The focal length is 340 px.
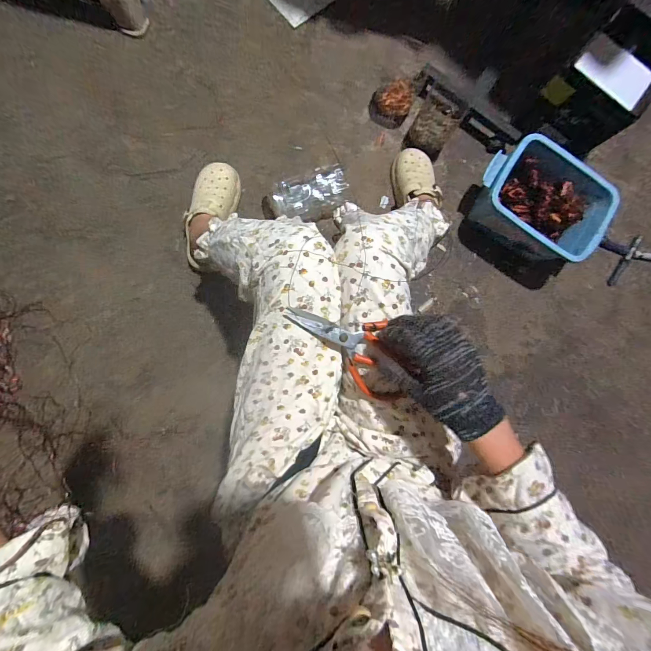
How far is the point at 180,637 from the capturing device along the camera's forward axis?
0.237 metres

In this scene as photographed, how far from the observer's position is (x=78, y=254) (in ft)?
2.602

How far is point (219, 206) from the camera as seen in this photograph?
0.766 meters

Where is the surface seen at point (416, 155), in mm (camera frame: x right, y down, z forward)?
(218, -408, 805)

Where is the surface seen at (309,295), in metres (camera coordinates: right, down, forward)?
(-0.021, -0.039, 0.445)

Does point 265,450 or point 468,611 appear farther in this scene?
point 265,450

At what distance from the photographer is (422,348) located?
1.191 ft

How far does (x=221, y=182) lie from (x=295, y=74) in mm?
356

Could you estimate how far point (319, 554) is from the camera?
0.916ft

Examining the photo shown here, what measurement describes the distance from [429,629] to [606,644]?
9.9cm

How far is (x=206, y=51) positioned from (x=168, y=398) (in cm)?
87.3

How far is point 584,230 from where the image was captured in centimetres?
75.5

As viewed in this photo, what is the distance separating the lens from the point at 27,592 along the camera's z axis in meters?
0.272

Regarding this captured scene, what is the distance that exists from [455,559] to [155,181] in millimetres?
936

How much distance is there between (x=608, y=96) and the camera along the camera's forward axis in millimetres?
661

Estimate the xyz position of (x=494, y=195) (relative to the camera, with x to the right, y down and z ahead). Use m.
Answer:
(0.363, -0.281, 0.722)

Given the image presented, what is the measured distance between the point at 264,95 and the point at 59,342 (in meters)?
0.781

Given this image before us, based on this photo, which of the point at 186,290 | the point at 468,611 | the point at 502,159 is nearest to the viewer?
the point at 468,611

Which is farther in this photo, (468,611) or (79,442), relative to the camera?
(79,442)

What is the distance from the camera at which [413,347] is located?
1.207 ft

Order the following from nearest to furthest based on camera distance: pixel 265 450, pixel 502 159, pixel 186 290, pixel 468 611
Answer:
pixel 468 611
pixel 265 450
pixel 502 159
pixel 186 290

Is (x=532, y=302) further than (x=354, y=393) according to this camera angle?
Yes

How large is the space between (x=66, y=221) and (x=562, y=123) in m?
1.146
